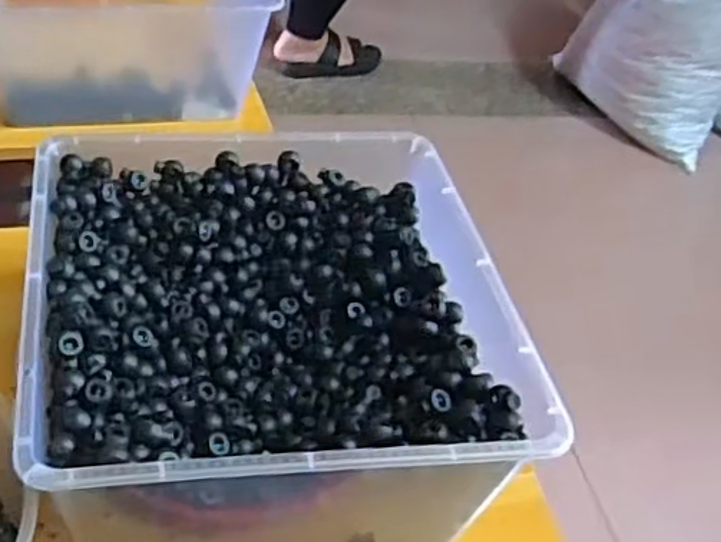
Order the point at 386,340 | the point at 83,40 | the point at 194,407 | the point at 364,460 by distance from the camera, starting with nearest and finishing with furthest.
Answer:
1. the point at 364,460
2. the point at 194,407
3. the point at 386,340
4. the point at 83,40

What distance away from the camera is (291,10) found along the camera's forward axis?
1742 mm

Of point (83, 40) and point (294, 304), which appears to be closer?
point (294, 304)

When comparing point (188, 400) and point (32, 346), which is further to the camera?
point (188, 400)

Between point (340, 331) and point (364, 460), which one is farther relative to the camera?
point (340, 331)

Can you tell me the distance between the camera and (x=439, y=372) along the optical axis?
1.864 feet

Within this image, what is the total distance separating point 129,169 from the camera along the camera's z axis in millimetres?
626

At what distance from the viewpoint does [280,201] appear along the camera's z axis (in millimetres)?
649

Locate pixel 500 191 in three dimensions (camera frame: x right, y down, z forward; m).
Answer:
(0.273, -0.160, 1.792)

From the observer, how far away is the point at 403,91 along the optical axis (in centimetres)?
185.0

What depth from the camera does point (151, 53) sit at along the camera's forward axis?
0.939 meters

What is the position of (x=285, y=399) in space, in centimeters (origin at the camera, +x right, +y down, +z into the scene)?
(-4.9, 8.3, 56.2)

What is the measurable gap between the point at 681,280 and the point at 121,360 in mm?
1519

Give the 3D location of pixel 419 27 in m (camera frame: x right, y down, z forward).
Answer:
(0.160, -0.695, 2.524)

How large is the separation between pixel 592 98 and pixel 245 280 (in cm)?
137.5

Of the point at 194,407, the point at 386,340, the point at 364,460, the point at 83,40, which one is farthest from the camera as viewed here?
the point at 83,40

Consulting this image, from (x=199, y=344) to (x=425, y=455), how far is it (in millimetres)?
174

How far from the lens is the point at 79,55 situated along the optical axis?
0.902 m

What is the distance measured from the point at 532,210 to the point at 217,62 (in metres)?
0.988

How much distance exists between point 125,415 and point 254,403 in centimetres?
9.1

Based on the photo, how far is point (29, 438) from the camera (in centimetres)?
42.9

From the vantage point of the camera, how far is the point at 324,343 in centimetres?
61.3

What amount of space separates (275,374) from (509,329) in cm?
15.5
